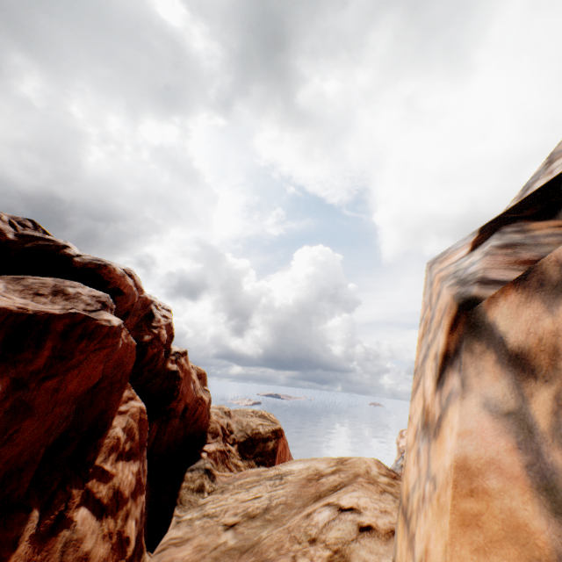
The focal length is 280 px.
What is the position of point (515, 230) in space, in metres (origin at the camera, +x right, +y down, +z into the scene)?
(4.72, -1.02, 5.67)

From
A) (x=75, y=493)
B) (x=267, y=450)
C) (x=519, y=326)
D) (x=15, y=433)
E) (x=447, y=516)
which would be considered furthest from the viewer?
(x=267, y=450)

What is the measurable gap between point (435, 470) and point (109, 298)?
11.0 m

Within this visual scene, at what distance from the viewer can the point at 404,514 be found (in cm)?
422

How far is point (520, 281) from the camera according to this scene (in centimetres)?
250

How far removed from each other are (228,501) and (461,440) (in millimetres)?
13248

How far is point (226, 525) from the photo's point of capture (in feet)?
34.5

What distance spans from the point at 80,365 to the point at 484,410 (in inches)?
367

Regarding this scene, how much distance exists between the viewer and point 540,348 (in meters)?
2.13

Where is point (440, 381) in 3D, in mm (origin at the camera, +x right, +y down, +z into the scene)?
(2201, 1389, 3881)

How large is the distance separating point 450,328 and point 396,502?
28.5 ft

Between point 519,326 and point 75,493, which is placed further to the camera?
point 75,493

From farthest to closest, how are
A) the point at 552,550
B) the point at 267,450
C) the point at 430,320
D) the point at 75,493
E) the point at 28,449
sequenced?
the point at 267,450 > the point at 75,493 > the point at 28,449 > the point at 430,320 > the point at 552,550

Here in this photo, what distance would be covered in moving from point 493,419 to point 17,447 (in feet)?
29.7

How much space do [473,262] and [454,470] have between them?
12.5 feet

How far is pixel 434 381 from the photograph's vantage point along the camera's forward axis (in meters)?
4.22

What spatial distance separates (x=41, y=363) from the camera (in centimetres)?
677

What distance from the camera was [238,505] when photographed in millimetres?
11719

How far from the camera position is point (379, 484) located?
10422 mm

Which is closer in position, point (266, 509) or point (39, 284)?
point (39, 284)

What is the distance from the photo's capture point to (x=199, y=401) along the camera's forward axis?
20.2 meters

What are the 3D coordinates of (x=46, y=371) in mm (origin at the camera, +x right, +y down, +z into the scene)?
(-5771, 2241, 6930)
